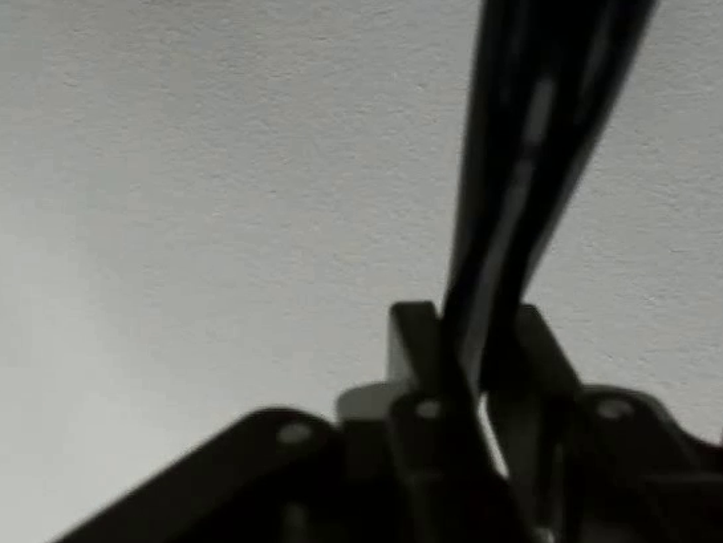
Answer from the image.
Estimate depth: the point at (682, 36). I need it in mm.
I'd say 560 millimeters.
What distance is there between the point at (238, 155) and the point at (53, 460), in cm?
roughly 25.2 centimeters
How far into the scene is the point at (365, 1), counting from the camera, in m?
About 0.576 meters from the camera.
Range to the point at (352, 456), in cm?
It's about 12.5 centimeters away.
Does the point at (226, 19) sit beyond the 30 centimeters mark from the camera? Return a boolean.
true
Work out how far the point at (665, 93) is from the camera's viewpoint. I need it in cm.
I'd estimate 56.8 centimeters.
